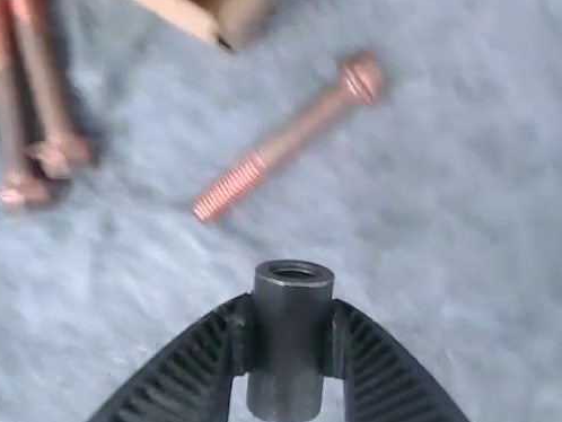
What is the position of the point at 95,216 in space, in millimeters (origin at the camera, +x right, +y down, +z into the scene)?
(-63, 2, 179)

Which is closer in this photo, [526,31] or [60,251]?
[526,31]

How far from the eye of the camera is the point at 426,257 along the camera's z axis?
0.172 m

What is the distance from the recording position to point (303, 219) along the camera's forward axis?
17.3 centimetres

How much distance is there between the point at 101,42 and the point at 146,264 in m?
0.074

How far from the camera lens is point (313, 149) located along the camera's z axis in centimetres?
17.0

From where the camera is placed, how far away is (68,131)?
6.59 inches

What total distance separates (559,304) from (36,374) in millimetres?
186

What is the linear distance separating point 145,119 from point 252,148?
37 mm

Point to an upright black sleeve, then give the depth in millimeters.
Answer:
(288, 350), 113 millimeters

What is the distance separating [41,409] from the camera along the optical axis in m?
0.188

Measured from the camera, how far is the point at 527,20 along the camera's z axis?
160mm

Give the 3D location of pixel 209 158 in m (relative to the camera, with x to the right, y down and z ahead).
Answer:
(-0.024, -0.017, 0.173)

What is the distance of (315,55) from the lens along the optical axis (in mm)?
166

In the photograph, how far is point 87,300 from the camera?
0.596 feet

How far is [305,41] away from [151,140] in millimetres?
60
